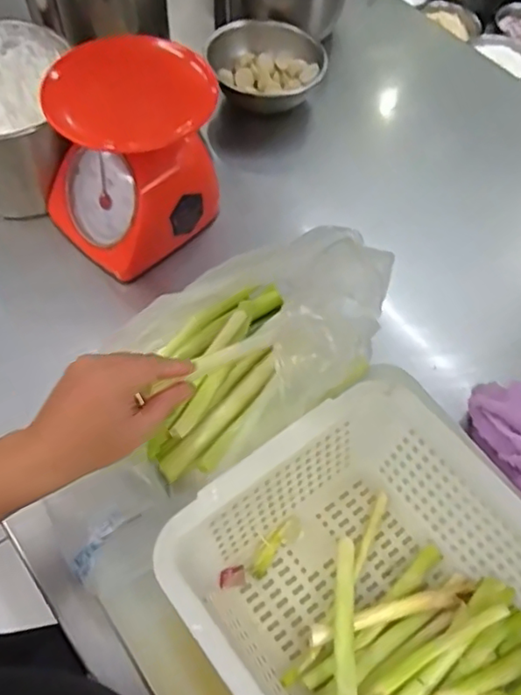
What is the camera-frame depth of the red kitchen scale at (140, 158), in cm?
61.7
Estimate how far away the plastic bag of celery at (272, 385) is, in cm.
49.6
